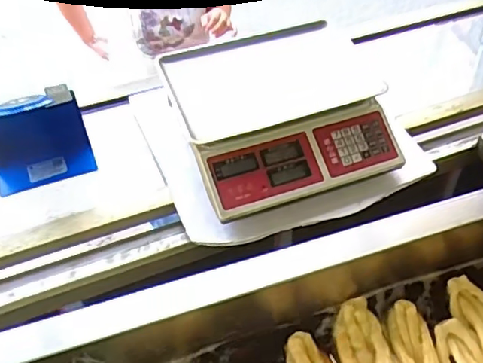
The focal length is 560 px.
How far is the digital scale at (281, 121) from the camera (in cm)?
94.1
